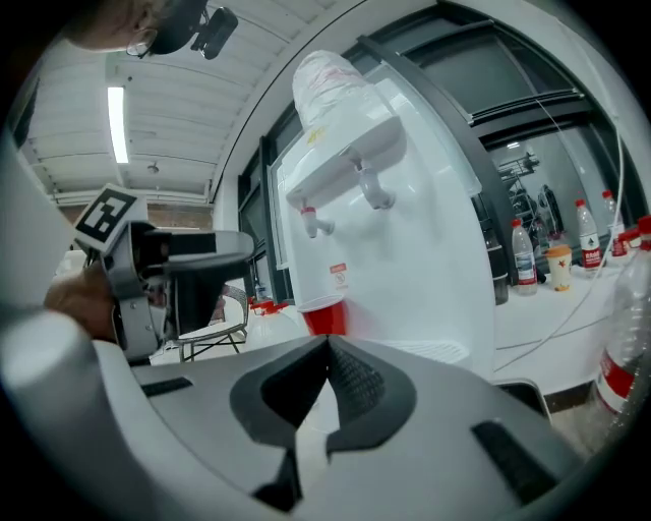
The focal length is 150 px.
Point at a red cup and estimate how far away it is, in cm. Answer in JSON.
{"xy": [323, 313], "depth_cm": 21.9}
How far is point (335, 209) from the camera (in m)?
0.259
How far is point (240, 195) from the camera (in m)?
2.328
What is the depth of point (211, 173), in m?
2.374
